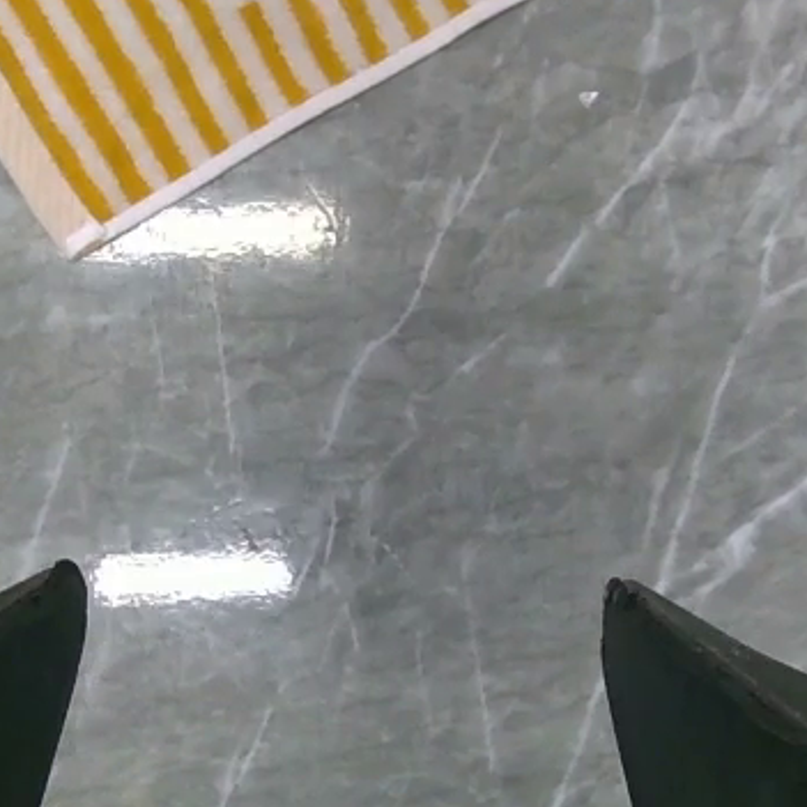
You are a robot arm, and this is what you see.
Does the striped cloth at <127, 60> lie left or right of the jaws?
Left.
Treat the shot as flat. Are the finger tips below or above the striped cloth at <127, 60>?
Below.
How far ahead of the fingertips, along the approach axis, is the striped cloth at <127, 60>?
Around 22.2 centimetres.
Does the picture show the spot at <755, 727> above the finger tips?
No.
